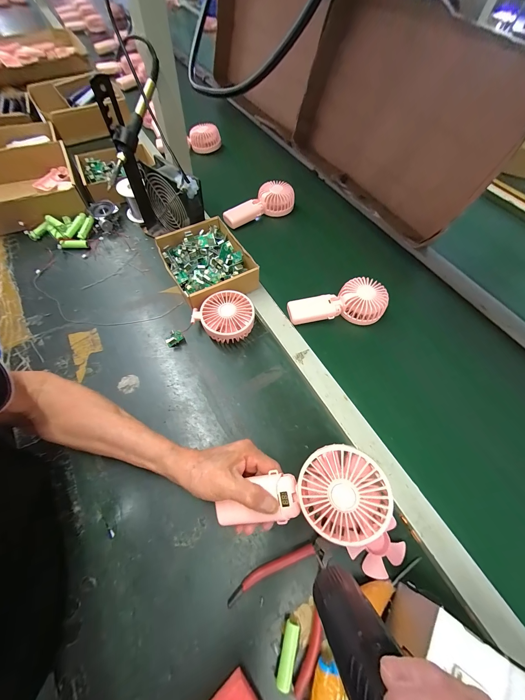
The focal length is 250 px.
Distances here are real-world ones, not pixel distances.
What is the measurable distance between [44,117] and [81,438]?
0.841 metres

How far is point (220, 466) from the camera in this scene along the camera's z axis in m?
0.273

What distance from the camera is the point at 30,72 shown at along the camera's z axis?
2.586 ft

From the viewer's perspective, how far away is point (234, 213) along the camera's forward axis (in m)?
0.579

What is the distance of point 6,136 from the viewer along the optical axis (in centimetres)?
63.3

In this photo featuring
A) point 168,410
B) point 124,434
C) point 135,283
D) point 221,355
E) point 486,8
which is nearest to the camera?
point 124,434

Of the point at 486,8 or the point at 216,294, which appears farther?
the point at 486,8

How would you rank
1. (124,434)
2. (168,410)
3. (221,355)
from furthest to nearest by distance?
(221,355) > (168,410) > (124,434)

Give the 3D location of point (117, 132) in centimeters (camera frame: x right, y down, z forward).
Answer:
(-22.1, -33.2, 38.7)

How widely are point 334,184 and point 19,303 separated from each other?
29.77 inches

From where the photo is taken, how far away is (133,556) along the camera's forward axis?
0.300m

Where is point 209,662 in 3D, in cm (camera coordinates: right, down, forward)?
(-5.5, 32.4, 26.3)

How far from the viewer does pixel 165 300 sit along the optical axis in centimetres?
47.3

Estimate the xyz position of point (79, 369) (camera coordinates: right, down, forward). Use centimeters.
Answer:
(-28.6, 3.0, 39.7)

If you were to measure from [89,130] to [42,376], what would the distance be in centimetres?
69.5

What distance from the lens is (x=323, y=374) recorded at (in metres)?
0.412

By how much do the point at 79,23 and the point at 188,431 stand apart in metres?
1.908

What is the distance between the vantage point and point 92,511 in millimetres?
316

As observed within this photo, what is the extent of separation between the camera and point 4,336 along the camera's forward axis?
410 millimetres

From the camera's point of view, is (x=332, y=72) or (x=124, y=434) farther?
(x=332, y=72)

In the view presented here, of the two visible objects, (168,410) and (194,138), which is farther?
(194,138)

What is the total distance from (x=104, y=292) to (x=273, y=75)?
921 millimetres

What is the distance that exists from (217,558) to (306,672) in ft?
0.437
